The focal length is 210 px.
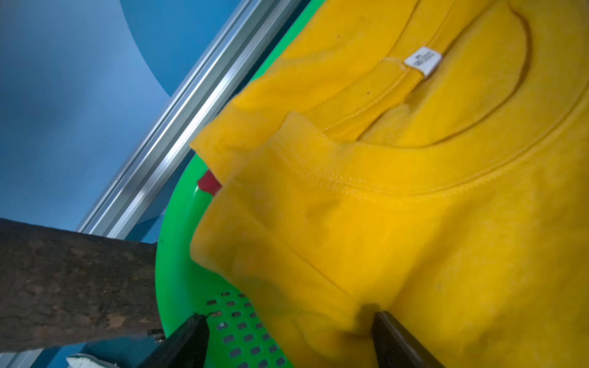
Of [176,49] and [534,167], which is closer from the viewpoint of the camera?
[534,167]

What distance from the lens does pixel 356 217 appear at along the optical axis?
90 mm

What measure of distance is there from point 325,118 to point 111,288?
0.139m

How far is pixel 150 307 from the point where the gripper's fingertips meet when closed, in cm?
8.6

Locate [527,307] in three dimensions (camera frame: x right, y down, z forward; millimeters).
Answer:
(91, 40, 79)

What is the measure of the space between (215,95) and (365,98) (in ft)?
0.467

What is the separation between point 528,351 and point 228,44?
0.250 metres

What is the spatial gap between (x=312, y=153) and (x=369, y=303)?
6.8 centimetres

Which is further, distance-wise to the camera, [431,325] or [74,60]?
[74,60]

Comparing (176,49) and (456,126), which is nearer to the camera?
(456,126)

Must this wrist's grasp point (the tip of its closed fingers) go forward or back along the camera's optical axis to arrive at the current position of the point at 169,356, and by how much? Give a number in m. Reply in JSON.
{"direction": "back", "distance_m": 0.028}

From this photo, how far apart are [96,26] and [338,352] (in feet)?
0.891

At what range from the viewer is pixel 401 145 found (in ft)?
0.312

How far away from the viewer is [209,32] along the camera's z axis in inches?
8.46

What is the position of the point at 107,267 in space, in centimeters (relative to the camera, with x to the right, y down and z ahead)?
(-9.7, 3.6, 10.9)

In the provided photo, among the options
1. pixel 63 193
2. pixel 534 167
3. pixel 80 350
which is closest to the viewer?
pixel 534 167

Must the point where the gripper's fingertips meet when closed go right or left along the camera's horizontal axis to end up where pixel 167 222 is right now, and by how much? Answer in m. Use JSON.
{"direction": "left", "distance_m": 0.073}

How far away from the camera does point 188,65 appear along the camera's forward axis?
0.219 meters

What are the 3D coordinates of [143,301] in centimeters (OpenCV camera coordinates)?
(-8.4, 5.7, 11.6)

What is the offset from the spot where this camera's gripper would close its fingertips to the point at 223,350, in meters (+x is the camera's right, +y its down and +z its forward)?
(-0.033, 0.022, 0.006)

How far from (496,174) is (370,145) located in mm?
53

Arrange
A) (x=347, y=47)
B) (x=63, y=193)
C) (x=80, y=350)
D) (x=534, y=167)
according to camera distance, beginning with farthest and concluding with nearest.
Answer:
1. (x=80, y=350)
2. (x=63, y=193)
3. (x=347, y=47)
4. (x=534, y=167)

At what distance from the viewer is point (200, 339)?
9.0 centimetres

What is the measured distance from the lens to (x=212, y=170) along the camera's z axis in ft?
0.363

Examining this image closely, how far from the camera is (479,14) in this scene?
0.107 metres

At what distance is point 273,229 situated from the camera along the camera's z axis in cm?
9.1

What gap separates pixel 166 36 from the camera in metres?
0.196
